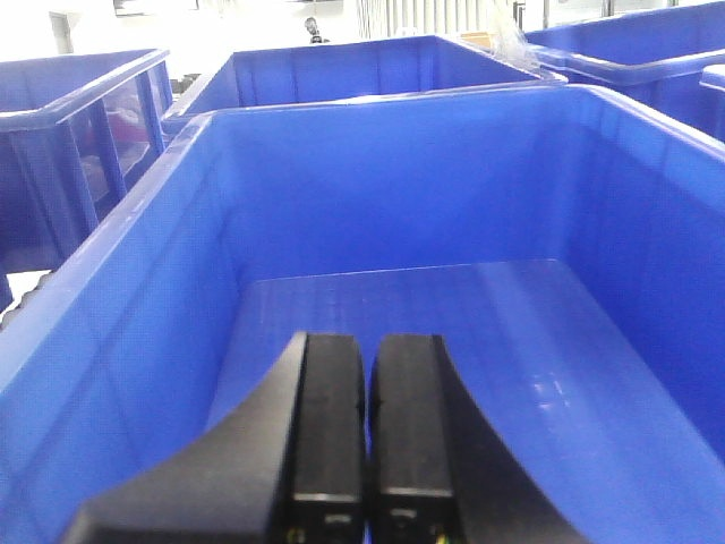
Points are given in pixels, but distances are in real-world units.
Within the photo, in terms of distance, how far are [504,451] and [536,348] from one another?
0.351 metres

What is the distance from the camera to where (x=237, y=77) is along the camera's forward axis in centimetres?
86.5

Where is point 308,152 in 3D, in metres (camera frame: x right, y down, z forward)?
(-0.034, -0.080, 0.473)

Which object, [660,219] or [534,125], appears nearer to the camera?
[660,219]

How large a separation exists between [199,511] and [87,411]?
17.2cm

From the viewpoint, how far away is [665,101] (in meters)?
0.560

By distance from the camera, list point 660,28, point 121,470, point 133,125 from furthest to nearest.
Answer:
point 660,28 > point 133,125 > point 121,470

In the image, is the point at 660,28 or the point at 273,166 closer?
the point at 273,166

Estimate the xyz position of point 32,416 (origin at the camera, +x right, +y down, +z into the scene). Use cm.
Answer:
(-9.9, 5.3, 17.5)

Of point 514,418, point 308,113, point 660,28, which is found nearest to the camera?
point 514,418

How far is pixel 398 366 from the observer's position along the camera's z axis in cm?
10.0

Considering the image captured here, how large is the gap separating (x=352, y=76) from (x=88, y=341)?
2.440 feet

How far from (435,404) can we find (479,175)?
41.8 centimetres

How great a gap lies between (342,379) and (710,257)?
0.297 meters

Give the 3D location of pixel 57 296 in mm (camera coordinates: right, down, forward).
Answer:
(-108, 18, 208)

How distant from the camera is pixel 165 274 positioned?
307mm

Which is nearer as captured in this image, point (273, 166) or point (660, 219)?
point (660, 219)

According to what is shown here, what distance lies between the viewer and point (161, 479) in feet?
0.221

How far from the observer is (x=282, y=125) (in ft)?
1.511

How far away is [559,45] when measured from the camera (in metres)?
1.048

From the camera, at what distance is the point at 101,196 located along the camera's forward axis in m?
0.602

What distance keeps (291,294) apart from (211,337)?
0.117 metres

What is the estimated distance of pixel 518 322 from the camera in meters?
0.439
